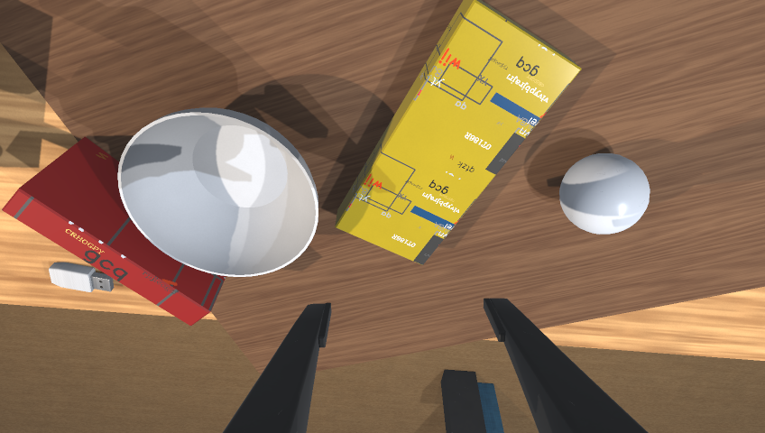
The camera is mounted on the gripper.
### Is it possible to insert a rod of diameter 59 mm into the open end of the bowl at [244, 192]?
yes

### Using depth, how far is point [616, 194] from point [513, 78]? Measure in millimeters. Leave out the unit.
76

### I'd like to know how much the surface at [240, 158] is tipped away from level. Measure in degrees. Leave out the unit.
0

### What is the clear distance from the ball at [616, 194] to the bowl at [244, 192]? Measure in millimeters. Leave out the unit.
128

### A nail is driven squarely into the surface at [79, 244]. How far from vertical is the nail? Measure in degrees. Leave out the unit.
0

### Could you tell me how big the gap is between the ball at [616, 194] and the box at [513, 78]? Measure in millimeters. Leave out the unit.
33

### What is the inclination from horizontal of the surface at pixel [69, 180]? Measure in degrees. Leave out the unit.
90

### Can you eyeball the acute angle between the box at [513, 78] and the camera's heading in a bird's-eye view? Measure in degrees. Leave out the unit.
28

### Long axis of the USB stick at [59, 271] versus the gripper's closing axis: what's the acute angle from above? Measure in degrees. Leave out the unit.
16

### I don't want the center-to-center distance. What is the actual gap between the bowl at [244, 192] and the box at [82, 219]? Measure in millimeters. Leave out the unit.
5

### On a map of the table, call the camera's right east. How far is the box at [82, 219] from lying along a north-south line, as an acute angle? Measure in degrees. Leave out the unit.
42

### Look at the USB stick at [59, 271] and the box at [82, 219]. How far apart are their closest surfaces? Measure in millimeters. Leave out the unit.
65

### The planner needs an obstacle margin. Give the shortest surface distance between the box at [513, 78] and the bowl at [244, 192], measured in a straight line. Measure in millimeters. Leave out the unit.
19

